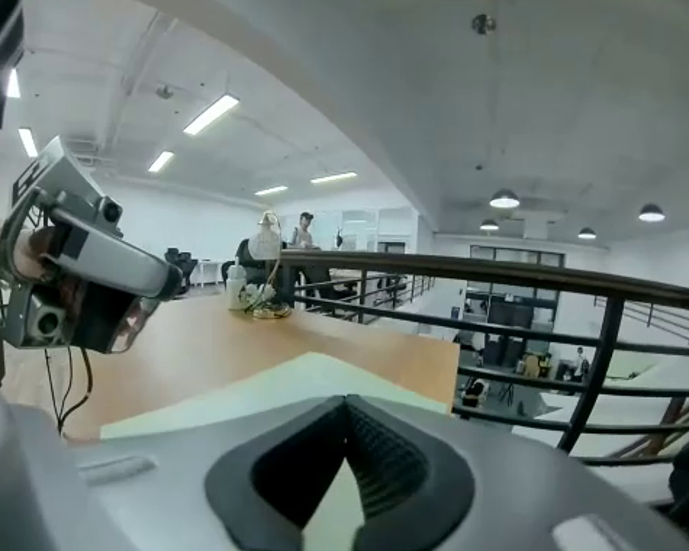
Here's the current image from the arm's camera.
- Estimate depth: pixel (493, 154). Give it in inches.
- ~137.3 in
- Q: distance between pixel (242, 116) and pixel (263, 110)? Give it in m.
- ~0.432 m
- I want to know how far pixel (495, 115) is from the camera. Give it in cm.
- ~257.5 cm
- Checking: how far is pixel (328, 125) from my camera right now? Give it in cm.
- ~391.0 cm
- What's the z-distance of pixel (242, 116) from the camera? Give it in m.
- ~3.365 m
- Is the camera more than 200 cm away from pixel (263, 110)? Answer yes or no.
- yes
